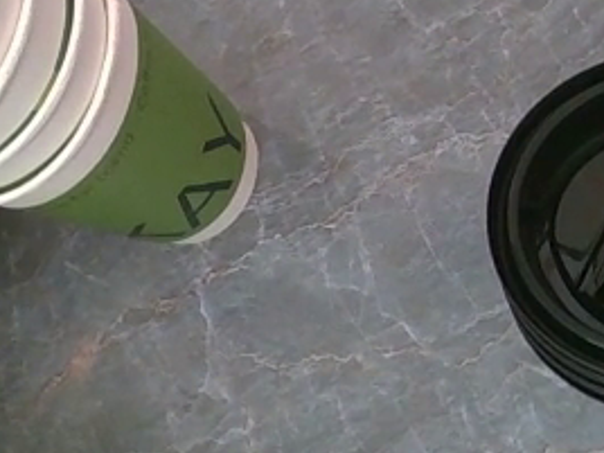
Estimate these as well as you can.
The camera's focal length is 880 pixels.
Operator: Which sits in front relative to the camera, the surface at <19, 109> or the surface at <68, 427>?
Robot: surface at <19, 109>
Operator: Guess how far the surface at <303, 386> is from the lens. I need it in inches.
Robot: 13
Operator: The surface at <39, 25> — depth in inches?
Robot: 9
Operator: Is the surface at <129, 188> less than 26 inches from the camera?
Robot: Yes
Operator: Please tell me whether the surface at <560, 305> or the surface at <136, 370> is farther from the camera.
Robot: surface at <136, 370>
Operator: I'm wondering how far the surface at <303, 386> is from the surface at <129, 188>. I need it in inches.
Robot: 4
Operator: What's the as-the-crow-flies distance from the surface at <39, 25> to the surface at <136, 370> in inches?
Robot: 7
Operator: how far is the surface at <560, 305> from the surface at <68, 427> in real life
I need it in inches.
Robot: 9
